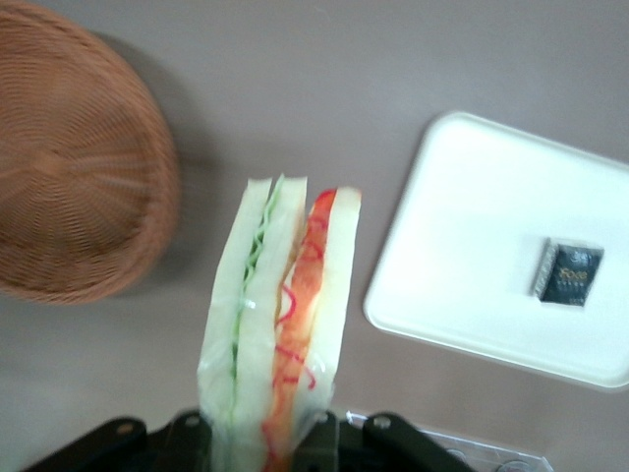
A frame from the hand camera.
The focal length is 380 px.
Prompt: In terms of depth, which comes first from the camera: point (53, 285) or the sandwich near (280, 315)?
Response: The sandwich near (280, 315)

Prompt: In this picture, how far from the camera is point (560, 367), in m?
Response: 0.498 meters

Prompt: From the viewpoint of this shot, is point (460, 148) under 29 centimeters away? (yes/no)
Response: No

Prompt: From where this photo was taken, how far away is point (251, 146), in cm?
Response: 41.7 centimeters

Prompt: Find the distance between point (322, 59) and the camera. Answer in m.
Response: 0.389 meters

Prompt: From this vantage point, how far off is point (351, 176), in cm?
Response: 42.6 centimeters

